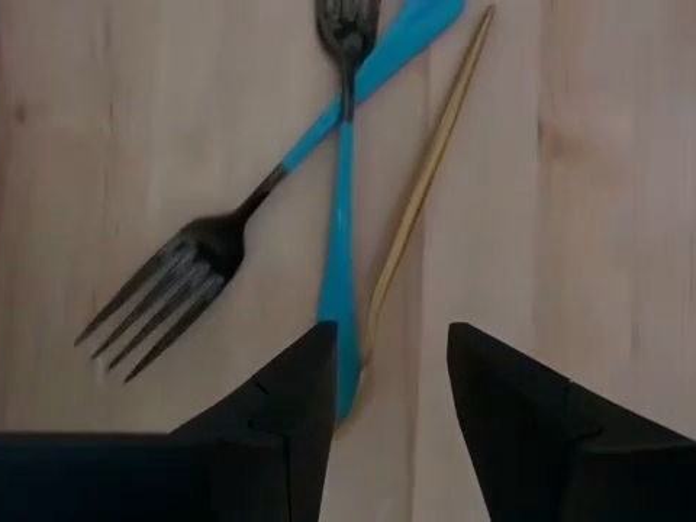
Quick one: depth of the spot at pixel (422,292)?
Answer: 6.6 in
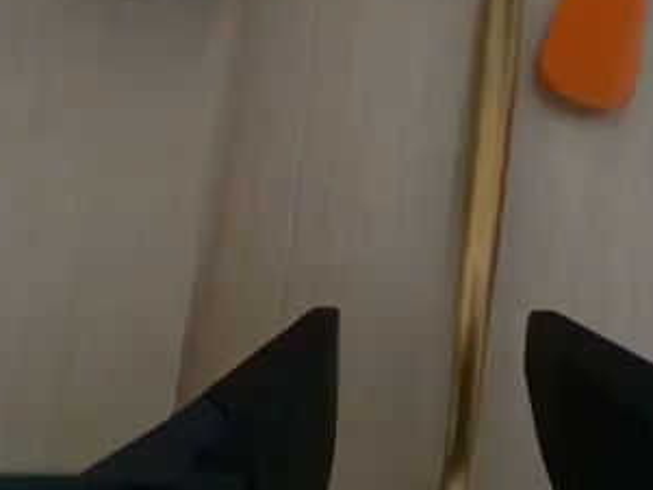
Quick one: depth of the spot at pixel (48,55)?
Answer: 5.2 in
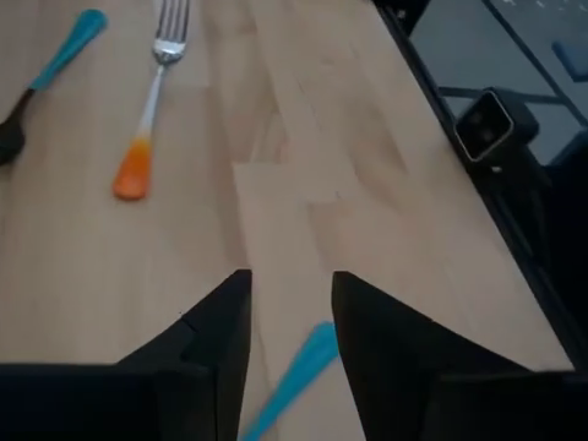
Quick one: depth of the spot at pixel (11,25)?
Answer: 11.4 in
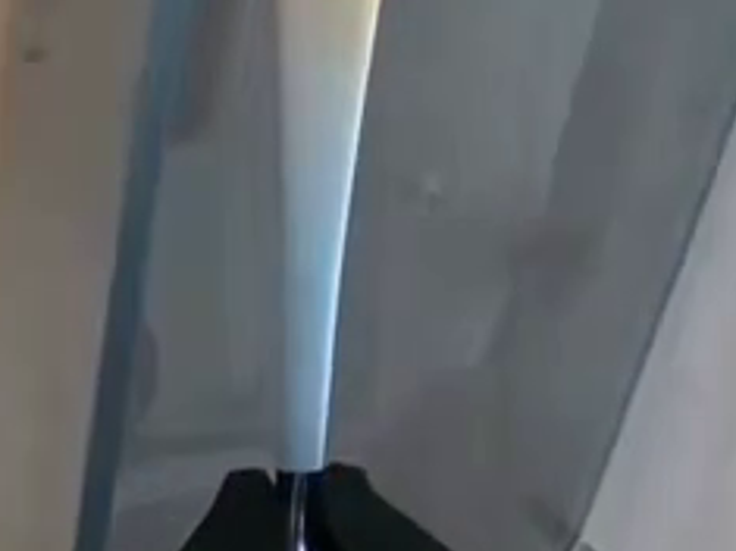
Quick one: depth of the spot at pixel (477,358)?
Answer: 7.3 in
